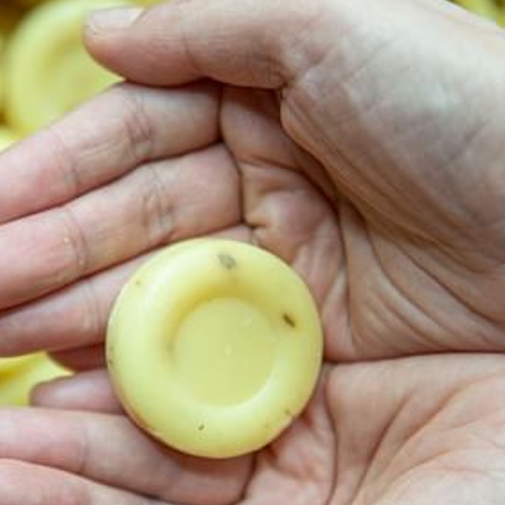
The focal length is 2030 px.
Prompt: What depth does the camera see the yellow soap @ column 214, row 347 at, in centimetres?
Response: Roughly 53.0 centimetres.

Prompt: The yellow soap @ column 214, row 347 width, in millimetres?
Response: Somewhere near 56 millimetres.

